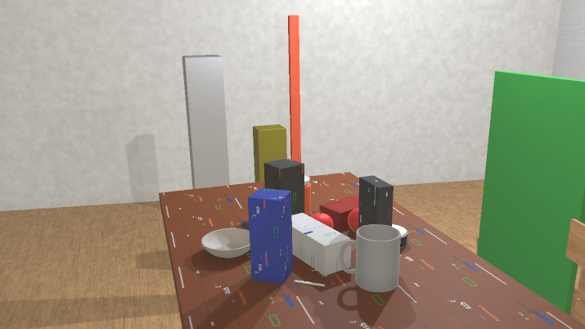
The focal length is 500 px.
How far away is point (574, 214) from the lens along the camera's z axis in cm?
230.7

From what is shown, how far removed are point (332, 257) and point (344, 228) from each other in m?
0.257

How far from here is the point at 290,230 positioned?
3.508 feet

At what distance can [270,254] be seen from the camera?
103.4 centimetres

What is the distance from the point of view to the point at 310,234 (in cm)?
111.9

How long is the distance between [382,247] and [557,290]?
192.1cm

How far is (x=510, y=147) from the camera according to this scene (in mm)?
2682

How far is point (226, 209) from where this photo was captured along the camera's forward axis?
4.870ft

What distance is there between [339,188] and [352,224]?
15.35 inches

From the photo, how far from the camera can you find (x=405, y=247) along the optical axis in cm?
120.7

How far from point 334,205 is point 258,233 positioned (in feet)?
1.242

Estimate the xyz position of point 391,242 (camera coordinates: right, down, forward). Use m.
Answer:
(0.197, 0.156, 0.980)

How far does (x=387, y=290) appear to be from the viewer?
1.006 metres

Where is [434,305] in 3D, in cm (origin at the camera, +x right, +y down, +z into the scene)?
(27.4, 27.4, 95.2)

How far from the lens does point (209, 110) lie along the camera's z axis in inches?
91.02

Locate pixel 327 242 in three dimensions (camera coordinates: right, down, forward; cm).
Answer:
(7.7, 17.0, 107.4)
